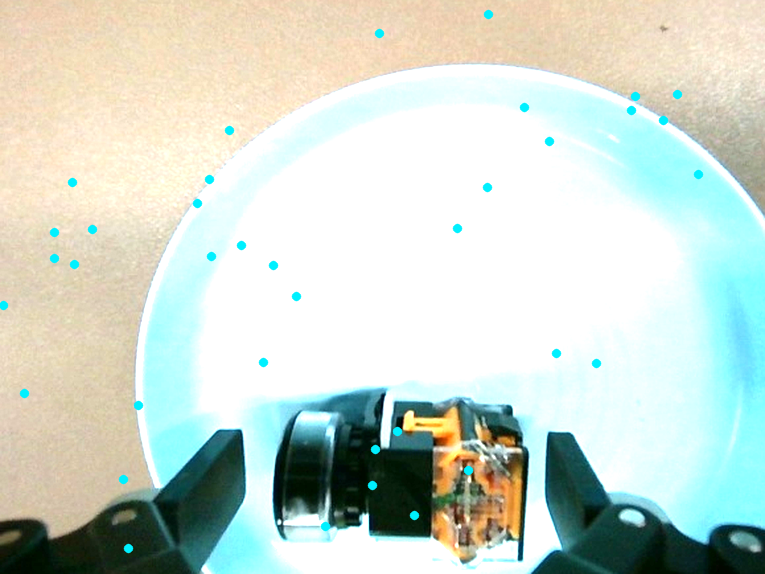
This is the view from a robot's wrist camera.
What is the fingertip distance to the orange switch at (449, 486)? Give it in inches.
1.3 in
